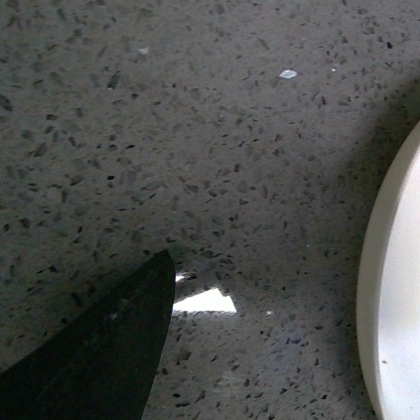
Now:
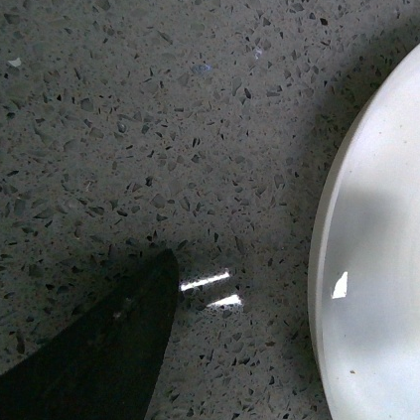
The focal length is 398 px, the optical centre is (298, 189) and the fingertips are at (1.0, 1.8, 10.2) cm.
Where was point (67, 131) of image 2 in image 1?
[177, 115]
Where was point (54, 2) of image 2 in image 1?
[180, 2]
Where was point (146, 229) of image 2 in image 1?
[230, 211]
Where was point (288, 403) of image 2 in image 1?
[327, 385]
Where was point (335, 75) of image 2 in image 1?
[394, 93]
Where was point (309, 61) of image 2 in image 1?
[374, 78]
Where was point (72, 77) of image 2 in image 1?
[187, 69]
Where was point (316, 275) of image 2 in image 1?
[379, 261]
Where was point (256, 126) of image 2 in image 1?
[327, 130]
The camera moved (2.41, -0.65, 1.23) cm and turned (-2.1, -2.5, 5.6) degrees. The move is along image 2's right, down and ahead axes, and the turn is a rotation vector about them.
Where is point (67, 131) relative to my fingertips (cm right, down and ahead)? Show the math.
Same point in image 1: (177, 115)
Lens distortion: small
Without the rotation = (177, 115) rotated by (2.1, 2.5, -5.6) degrees = (188, 112)
Shift in x = 188 - 67 = 121 px
Pixels from centre = 188 - 298 = -110 px
Depth = (focal length × move right - pixels from centre × move ahead) / shift = (398 × 2.41 - (-110) × 1.23) / 121 = (959.18 - (-135.3)) / 121 = 1094.48 / 121 = 9.0 cm
Right of the camera = (x - centre x) × depth / focal length = (67 - 298) × 9.0 / 398 = -5.2 cm
Down from the camera = (y - centre y) × depth / focal length = (131 - 189) × 9.0 / 398 = -1.3 cm
Offset = (right, down, depth) - fingertips = (-5.2, -1.3, 9.0) - (1.0, 1.8, 10.2) = (-6.2, -3.1, -1.2) cm
Would the fingertips close on that exact spot? no
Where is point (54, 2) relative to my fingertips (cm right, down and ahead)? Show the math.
Same point in image 1: (180, 2)
Lens distortion: small
Without the rotation = (180, 2) rotated by (2.1, 2.5, -5.6) degrees = (178, -2)
Shift in x = 178 - 54 = 124 px
Pixels from centre = 178 - 298 = -120 px
Depth = (focal length × move right - pixels from centre × move ahead) / shift = (398 × 2.41 - (-120) × 1.23) / 124 = (959.18 - (-147.6)) / 124 = 1106.78 / 124 = 8.9 cm
Right of the camera = (x - centre x) × depth / focal length = (54 - 298) × 8.9 / 398 = -5.5 cm
Down from the camera = (y - centre y) × depth / focal length = (2 - 189) × 8.9 / 398 = -4.2 cm
Offset = (right, down, depth) - fingertips = (-5.5, -4.2, 8.9) - (1.0, 1.8, 10.2) = (-6.5, -6.0, -1.3) cm
Would the fingertips close on that exact spot? no
